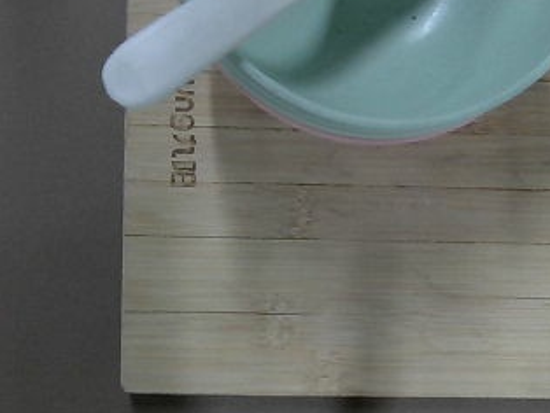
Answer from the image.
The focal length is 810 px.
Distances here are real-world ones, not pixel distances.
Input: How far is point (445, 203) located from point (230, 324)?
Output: 0.101 metres.
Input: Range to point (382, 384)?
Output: 0.326 metres.
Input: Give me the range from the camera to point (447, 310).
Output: 0.325 metres.
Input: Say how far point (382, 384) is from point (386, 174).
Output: 0.086 metres.
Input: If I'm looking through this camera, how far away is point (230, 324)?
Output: 0.332 metres.
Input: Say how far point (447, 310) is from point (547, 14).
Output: 0.131 metres.
